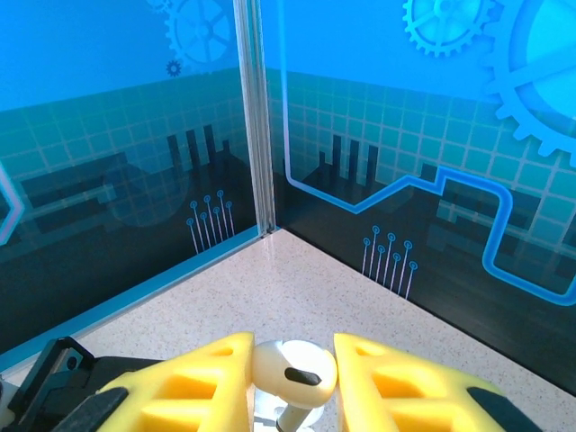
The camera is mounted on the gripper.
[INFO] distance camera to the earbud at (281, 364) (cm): 8.3
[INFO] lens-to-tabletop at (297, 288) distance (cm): 76.0
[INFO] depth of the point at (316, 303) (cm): 71.9
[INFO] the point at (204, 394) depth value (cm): 7.2
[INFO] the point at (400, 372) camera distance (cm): 7.0
